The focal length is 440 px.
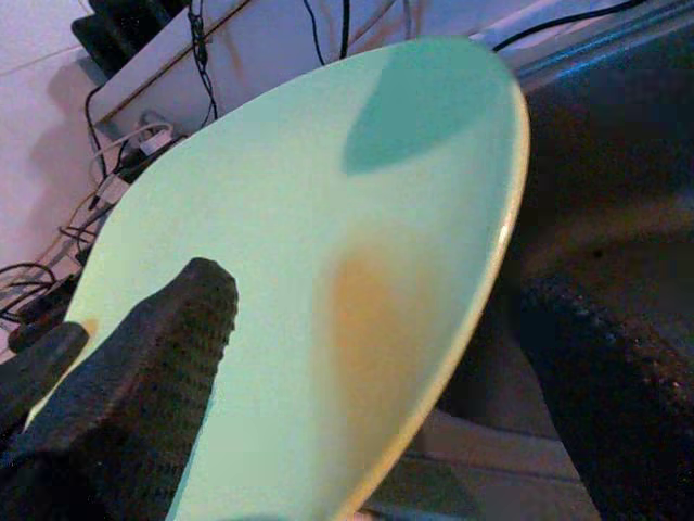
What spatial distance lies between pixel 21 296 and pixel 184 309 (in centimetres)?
72.8

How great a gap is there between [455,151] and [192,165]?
6.26 inches

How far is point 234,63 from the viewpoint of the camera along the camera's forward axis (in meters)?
0.592

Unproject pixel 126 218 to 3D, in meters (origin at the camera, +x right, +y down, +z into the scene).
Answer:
(-0.120, -0.017, 0.247)

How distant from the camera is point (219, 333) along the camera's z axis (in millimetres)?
89

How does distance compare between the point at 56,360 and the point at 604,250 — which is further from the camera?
the point at 604,250

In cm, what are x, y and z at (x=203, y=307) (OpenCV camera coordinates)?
(-2.6, 1.1, 8.2)

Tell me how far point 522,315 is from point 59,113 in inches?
35.17

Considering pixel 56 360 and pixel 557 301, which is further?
pixel 56 360

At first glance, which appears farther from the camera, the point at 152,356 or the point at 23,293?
the point at 23,293

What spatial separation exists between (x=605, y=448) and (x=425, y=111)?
103 millimetres

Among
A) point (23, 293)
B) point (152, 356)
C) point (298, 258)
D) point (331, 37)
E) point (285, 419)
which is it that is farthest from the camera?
point (23, 293)

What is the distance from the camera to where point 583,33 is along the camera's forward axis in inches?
15.57

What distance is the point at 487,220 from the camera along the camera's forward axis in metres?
0.097

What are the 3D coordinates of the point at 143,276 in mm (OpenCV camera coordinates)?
(-99, 13, 220)

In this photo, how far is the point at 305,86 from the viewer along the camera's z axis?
190 millimetres

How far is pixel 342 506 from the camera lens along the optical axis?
0.279 feet

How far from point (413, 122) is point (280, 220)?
6.5cm

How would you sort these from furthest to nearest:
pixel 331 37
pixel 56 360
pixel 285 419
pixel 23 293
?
pixel 23 293 > pixel 331 37 > pixel 56 360 > pixel 285 419

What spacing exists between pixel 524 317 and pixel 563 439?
2.4 centimetres

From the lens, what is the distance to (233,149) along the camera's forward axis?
21.6 cm

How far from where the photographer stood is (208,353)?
84mm

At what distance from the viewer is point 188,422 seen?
0.242ft
